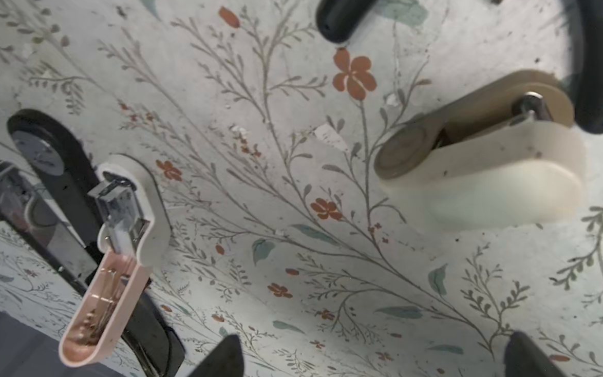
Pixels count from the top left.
Estimate the distance between the camera and the point at (38, 289). Report lengths in centimeters. No need to be exact. Leave out the unit. -> 43
What is the distance between the point at (420, 47) and the point at (29, 56), measured point to point? Report lengths in centimeters. No need to be exact. Leave out the unit. -> 18
ok so the point at (211, 177) and the point at (29, 359), which one is further away from the camera in this shot -> point at (29, 359)
